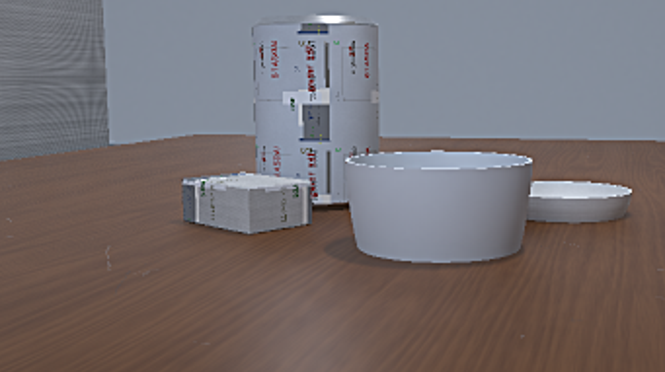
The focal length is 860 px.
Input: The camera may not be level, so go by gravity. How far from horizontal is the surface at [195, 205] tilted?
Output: 90°
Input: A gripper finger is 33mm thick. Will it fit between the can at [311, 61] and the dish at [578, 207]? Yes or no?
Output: Yes
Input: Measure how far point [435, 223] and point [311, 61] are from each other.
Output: 165mm
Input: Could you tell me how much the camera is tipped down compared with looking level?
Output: 7°
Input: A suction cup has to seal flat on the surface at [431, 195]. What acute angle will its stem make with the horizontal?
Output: 5°
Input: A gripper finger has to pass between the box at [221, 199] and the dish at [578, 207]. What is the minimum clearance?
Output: 105mm
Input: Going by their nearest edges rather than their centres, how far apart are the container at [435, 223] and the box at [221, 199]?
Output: 43mm
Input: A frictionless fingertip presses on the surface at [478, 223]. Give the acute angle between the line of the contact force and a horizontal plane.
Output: 8°
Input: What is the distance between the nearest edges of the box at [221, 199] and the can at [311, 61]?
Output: 18mm
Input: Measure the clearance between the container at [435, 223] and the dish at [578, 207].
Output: 43mm
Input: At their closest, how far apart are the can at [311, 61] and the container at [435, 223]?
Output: 71mm
